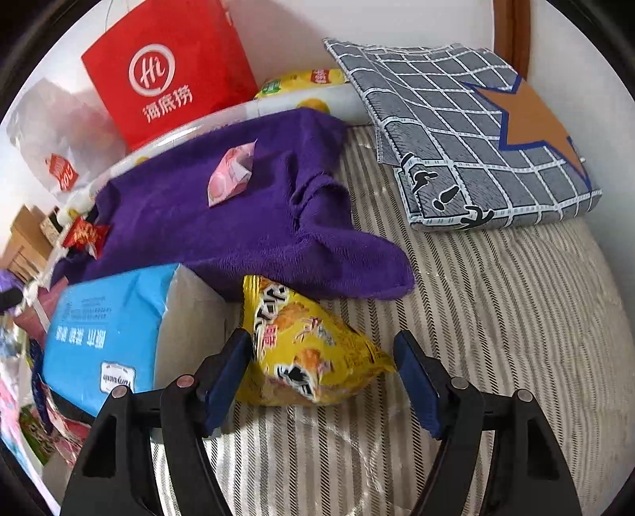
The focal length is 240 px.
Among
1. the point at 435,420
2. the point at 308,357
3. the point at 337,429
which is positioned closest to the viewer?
the point at 435,420

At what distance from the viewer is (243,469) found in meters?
0.093

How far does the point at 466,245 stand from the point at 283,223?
129mm

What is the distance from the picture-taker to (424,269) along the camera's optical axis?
0.473 feet

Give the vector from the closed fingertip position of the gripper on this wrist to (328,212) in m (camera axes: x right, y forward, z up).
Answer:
(0.002, 0.004, 0.068)

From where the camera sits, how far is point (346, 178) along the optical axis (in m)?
0.203

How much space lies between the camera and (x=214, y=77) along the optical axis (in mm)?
219

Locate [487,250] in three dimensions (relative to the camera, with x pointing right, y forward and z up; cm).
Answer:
(11.6, 14.3, 1.4)

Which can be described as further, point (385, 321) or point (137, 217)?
point (137, 217)

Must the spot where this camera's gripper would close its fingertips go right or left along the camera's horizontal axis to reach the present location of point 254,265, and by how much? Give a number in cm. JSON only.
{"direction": "left", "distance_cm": 3.5}

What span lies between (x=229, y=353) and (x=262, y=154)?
20.8 cm

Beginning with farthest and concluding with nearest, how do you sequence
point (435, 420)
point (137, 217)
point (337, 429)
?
point (137, 217) → point (337, 429) → point (435, 420)

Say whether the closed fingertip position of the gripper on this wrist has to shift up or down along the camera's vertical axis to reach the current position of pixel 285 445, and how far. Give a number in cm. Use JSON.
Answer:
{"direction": "down", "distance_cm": 5.4}

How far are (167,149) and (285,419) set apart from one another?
1.084 ft

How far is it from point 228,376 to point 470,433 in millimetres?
83

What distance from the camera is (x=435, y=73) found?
0.210m

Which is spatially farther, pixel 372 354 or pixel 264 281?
pixel 264 281

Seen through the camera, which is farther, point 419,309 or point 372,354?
point 419,309

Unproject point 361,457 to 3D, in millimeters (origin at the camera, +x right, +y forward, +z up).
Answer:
(19, 93, -92)

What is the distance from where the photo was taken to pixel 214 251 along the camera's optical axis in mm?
172

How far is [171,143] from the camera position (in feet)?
0.801

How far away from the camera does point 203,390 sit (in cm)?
6.7

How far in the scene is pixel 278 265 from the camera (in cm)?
12.0

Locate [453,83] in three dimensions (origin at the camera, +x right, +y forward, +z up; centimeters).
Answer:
(16.0, 20.0, 22.6)

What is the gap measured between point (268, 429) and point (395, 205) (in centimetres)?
17.3

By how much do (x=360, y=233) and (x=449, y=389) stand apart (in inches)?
3.53

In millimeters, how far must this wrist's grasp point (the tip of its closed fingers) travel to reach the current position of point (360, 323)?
21
